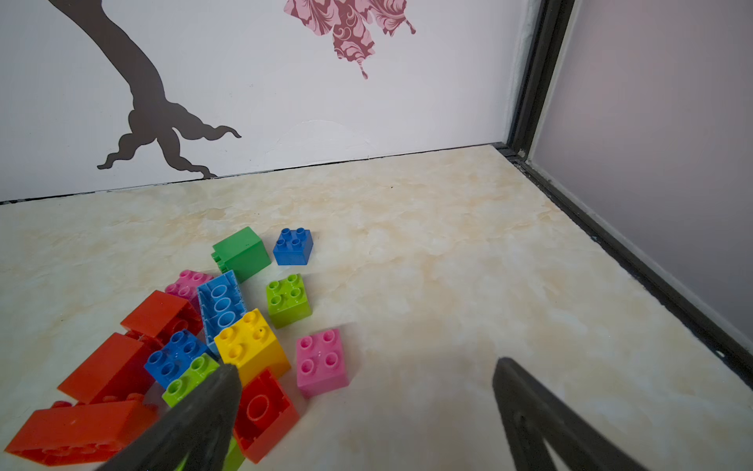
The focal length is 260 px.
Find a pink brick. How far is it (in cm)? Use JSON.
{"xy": [320, 358], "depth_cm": 18.5}
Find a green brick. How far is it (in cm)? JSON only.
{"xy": [239, 254], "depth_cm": 25.3}
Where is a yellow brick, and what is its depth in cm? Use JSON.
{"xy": [247, 342], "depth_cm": 17.9}
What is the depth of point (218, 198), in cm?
39.6
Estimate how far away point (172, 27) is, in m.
0.373
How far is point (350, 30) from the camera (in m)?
0.396
